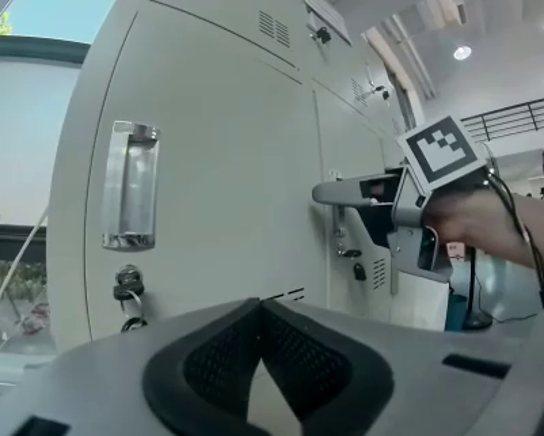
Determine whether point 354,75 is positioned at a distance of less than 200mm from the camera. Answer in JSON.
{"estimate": false}

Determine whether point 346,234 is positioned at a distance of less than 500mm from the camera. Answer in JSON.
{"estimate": true}

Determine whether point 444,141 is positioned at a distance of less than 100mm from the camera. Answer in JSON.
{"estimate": false}

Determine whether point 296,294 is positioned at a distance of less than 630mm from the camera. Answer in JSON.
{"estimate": true}

